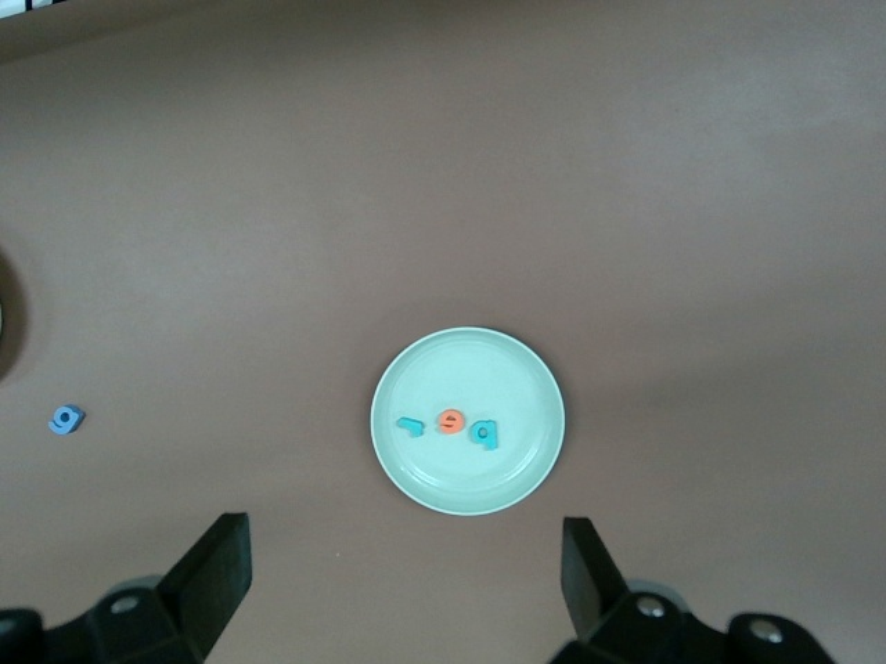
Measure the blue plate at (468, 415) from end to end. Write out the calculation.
Physical size ≈ 19.8 cm
Opposite edges: (371, 421), (564, 421)
Apparent size = 564 - 371 = 193 px
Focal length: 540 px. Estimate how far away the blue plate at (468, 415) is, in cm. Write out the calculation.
Distance from the camera = focal length · physical size / apparent size = 540 · 19.8 / 193 = 55.4 cm
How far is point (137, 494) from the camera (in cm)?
59.2
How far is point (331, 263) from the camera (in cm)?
55.3
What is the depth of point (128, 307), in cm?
56.4
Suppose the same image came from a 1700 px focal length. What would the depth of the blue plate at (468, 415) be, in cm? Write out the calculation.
Distance from the camera = focal length · physical size / apparent size = 1700 · 19.8 / 193 = 174.4 cm
